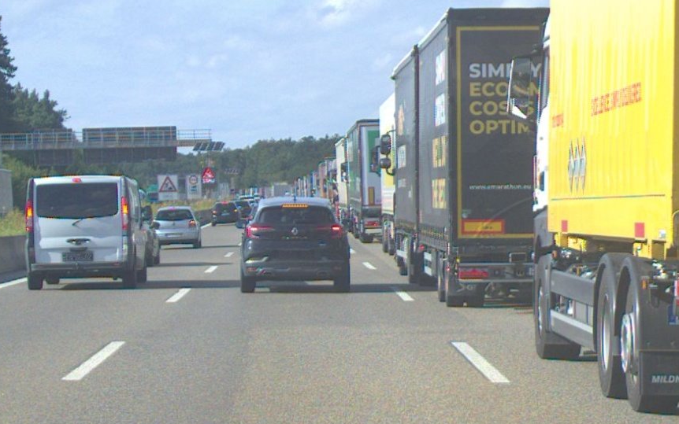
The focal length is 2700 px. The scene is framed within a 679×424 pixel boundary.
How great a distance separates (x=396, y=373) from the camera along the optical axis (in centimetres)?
2326

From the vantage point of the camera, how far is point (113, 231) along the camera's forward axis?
150 feet

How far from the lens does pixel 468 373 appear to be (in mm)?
23184

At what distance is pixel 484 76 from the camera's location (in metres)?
35.4

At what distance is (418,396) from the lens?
2031cm

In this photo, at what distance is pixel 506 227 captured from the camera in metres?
35.3

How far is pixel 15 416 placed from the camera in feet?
60.2

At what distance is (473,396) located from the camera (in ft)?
66.6

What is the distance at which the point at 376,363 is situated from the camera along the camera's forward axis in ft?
80.0
